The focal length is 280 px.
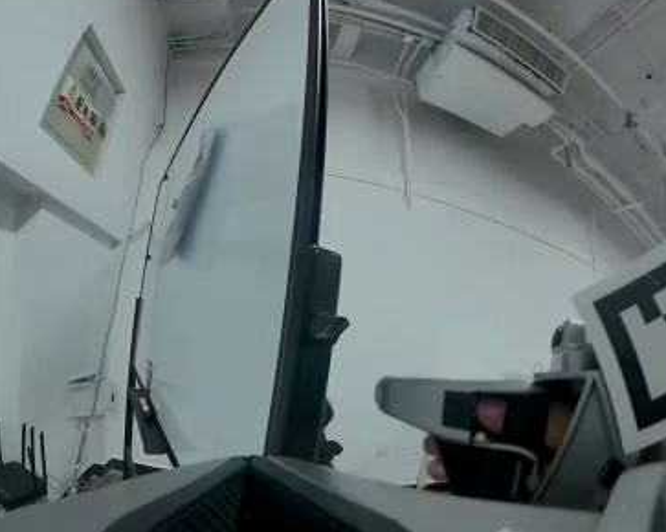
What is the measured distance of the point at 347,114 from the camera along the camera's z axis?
216.0 cm

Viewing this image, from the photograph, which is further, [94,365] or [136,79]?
[136,79]

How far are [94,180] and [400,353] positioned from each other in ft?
6.824

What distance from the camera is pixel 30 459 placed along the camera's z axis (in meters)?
0.420

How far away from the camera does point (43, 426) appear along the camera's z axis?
608mm

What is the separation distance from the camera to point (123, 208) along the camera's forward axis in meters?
1.313

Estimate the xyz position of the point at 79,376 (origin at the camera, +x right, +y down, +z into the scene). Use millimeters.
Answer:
(-1250, 520, 928)

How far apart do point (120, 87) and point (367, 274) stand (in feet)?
6.058

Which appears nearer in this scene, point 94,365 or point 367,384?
point 94,365

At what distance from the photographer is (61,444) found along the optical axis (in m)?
0.699

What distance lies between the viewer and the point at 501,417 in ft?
0.375

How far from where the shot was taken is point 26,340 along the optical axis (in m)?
0.594

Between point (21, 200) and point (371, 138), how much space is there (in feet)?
7.252

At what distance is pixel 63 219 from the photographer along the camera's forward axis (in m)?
0.834

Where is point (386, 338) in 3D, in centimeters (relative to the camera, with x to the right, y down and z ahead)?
(37.4, 48.0, 188.6)

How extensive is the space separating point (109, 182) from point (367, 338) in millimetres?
1800

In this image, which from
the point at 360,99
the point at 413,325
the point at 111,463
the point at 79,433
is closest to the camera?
the point at 79,433

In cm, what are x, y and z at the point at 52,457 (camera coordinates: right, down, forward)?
(-121.2, 82.4, 61.7)

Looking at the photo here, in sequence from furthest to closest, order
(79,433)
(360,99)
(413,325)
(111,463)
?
(360,99) > (413,325) > (111,463) > (79,433)

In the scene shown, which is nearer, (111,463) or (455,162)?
(111,463)

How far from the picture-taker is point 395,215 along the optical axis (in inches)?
82.39

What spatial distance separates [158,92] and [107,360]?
1.851 meters

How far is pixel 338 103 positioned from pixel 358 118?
19.2 cm
